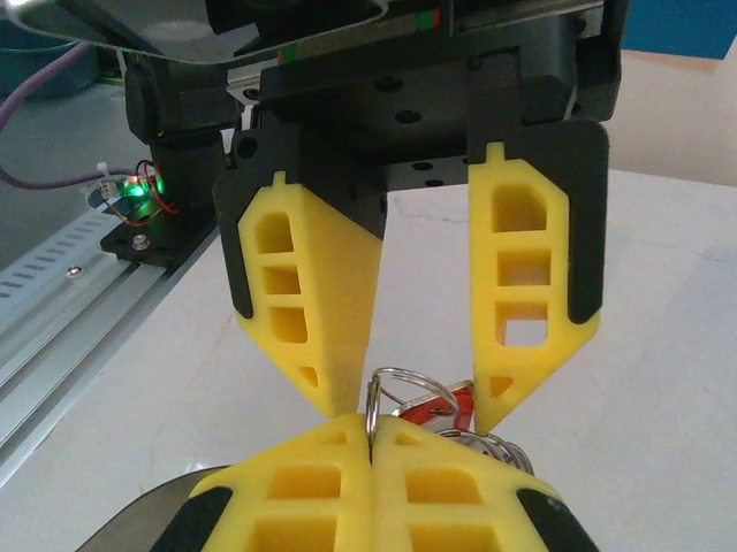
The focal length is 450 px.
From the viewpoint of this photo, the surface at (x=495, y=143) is 0.090m away.
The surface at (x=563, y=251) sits 0.089m from the camera.
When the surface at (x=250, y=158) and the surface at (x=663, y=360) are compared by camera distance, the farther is the surface at (x=663, y=360).
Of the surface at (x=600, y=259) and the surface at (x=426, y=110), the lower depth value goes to the surface at (x=600, y=259).
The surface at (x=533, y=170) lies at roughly 0.088m from the camera.
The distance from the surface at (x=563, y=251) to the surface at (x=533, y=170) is 0.017m.
